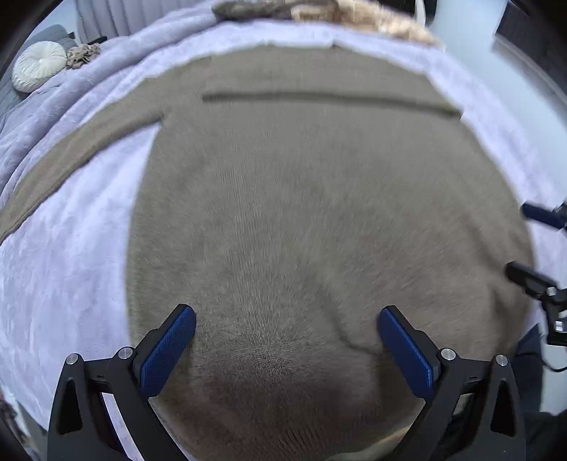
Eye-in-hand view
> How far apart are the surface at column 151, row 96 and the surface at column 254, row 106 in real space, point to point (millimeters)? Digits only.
170
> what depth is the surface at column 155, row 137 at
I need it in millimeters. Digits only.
194
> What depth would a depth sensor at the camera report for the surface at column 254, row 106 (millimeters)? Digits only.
216
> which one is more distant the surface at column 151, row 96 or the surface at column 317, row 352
surface at column 151, row 96
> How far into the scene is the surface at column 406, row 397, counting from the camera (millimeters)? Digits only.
97
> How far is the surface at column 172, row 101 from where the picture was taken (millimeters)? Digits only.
223
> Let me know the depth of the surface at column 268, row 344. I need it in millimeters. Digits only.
112
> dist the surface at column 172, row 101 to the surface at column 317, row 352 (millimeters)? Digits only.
307
